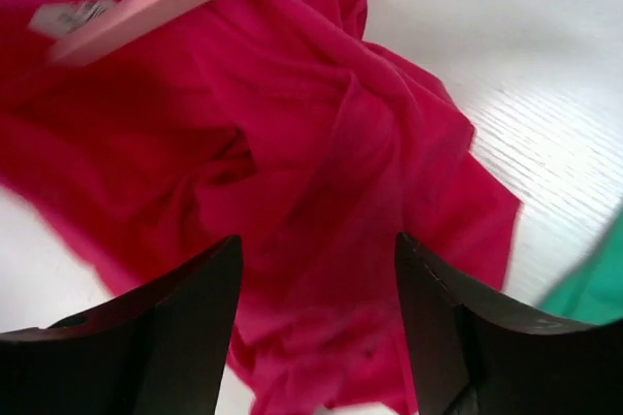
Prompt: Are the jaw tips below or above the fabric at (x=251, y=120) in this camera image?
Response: below

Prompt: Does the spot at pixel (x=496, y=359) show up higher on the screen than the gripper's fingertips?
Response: no

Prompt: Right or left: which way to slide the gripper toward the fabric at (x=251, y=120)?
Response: left

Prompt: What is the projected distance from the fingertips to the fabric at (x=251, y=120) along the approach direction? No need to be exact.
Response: approx. 61 mm

